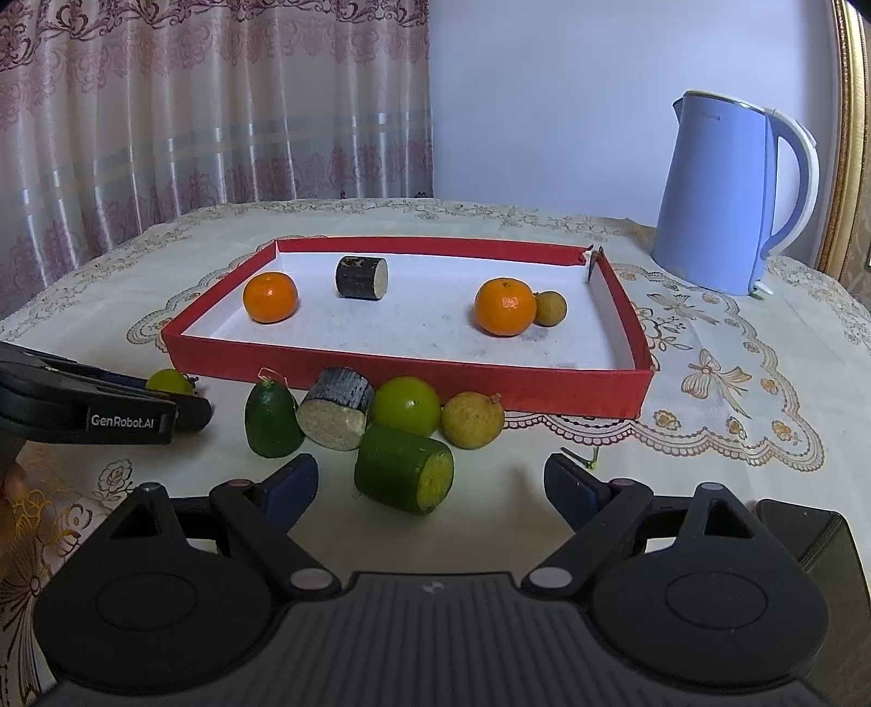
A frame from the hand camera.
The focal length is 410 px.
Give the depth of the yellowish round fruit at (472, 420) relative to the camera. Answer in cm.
18.8 cm
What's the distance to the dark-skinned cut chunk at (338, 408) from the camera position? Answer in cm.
18.3 cm
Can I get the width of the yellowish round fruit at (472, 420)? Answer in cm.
3.1 cm
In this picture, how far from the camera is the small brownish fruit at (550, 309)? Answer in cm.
28.1 cm
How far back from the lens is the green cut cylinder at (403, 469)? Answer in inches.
6.1 in
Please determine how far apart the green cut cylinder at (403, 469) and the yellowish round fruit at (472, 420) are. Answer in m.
0.047 m
